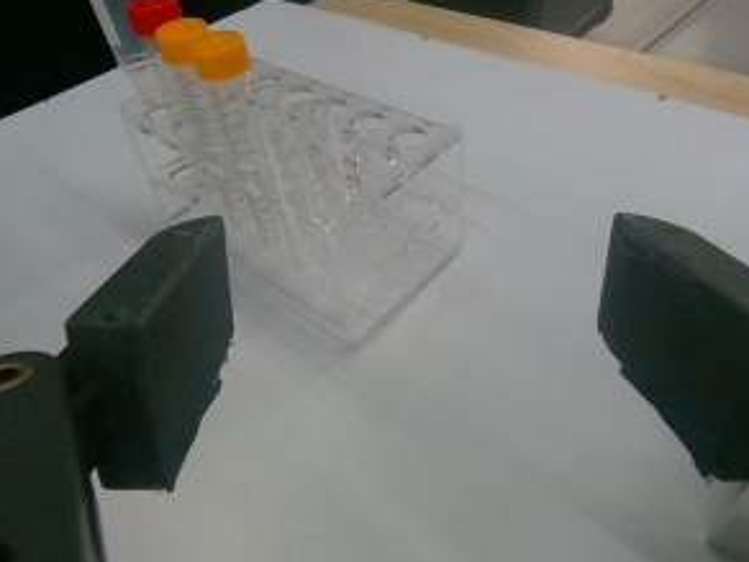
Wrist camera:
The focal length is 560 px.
Quick one: is the orange cap @ (219, 52) under 1 centimetre wide? Return a boolean. false
How far off is the orange cap @ (219, 52) from whoever took this picture? Give it in centimetres. 19.9
Find the real distance, not the image one, between the orange cap @ (219, 52) and the red cap @ (152, 6). Give it in centimetres. 5.0
The red cap @ (152, 6) — depth? Give it in centimetres. 22.3
